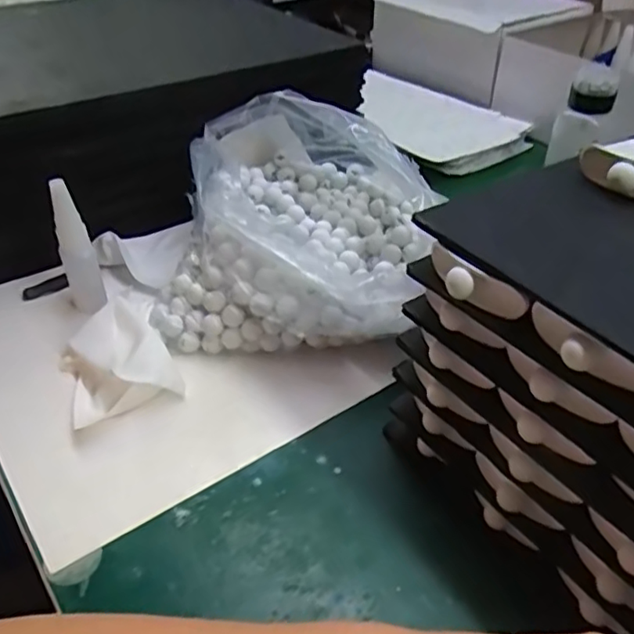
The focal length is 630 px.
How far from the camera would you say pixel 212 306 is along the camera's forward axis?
46.0cm

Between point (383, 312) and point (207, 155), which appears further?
point (207, 155)

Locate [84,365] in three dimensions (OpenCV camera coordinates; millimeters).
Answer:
(-163, 34, 441)

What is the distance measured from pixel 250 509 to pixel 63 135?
12.78 inches

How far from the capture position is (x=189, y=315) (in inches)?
18.21

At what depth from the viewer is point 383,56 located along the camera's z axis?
102.2cm

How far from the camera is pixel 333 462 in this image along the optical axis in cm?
39.6

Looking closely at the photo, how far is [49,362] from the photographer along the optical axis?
448 millimetres

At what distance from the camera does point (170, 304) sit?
467 millimetres

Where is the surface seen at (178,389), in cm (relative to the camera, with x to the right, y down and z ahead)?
(-9.4, 4.9, 42.7)

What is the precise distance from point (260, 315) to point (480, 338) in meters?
0.183

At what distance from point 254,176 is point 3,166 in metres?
0.209

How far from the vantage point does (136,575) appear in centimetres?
33.2

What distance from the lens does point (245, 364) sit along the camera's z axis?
46.3 cm

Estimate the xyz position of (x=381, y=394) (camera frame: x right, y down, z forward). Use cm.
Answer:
(4.6, 5.5, 44.4)

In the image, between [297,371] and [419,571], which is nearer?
[419,571]

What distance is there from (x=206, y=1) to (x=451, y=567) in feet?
2.937

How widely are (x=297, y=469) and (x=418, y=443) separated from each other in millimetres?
77

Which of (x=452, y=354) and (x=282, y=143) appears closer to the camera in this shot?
(x=452, y=354)

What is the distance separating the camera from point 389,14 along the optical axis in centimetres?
96.3

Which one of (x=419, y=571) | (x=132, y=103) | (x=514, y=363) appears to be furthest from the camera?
(x=132, y=103)

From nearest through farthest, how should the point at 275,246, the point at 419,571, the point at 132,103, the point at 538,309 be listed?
the point at 538,309
the point at 419,571
the point at 275,246
the point at 132,103
